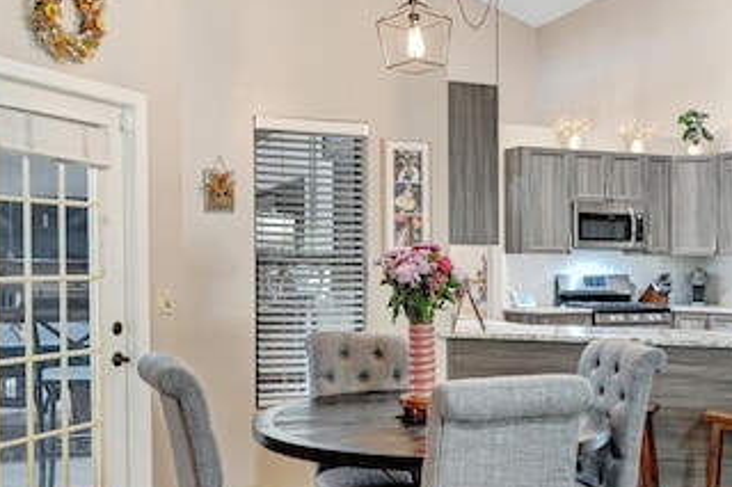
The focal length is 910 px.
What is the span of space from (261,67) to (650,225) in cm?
436

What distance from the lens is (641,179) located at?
775 cm

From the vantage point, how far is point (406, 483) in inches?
131

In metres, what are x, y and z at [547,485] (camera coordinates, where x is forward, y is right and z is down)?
(2.33, 0.48, 0.64)

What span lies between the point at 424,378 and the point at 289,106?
212cm

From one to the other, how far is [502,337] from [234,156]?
1.62m

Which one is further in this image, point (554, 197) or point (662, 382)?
point (554, 197)

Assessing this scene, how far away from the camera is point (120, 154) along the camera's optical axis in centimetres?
414

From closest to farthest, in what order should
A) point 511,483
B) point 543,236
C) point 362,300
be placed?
point 511,483 → point 362,300 → point 543,236

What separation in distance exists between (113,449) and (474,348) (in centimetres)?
182

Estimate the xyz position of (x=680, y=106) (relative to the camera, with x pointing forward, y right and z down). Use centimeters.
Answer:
(838, 295, -128)

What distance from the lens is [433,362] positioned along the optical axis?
3.15 metres

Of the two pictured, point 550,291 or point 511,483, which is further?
point 550,291

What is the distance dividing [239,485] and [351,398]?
1.48 m

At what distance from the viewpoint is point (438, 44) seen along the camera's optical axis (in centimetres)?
455

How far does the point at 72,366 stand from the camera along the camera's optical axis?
391 cm

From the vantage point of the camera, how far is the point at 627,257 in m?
8.04

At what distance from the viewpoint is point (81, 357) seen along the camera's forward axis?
13.0ft

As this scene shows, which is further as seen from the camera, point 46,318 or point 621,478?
point 46,318

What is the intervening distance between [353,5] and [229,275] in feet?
5.31

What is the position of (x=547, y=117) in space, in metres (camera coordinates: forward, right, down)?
(10.02, 2.03, -1.39)

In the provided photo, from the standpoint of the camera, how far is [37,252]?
374 cm

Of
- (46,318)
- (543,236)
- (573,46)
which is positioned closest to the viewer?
(46,318)
